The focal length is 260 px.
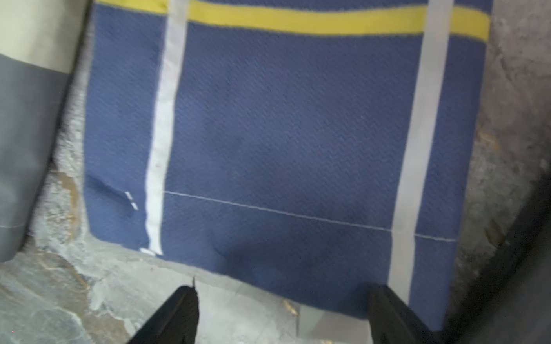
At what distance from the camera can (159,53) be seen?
0.104 m

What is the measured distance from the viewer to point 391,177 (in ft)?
0.312

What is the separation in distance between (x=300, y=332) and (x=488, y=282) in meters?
0.081

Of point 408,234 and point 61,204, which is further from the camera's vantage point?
point 61,204

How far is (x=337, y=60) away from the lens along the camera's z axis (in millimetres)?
93

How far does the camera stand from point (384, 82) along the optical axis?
92mm

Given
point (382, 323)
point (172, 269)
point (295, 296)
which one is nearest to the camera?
point (382, 323)

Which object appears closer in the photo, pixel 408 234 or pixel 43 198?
pixel 408 234

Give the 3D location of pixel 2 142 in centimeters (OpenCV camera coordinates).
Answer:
(-12.2, -1.3, 12.5)

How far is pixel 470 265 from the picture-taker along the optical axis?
0.111 meters

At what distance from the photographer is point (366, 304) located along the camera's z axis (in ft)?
0.333

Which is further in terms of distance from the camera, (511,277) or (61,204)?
(61,204)

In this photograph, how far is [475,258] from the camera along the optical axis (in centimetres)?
11.0

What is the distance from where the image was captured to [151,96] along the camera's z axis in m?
0.107

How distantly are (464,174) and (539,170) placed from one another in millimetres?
40

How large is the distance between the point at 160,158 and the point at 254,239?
0.049 metres

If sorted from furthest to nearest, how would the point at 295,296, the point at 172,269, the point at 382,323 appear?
the point at 172,269
the point at 295,296
the point at 382,323

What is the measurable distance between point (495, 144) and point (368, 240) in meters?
0.067

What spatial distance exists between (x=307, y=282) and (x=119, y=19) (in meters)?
0.124

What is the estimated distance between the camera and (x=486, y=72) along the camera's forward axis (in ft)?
0.335

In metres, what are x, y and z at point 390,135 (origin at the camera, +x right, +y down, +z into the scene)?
(0.042, -0.013, 0.093)

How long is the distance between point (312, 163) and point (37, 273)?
159 mm

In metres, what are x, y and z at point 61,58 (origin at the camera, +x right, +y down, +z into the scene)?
(-0.098, -0.049, 0.124)
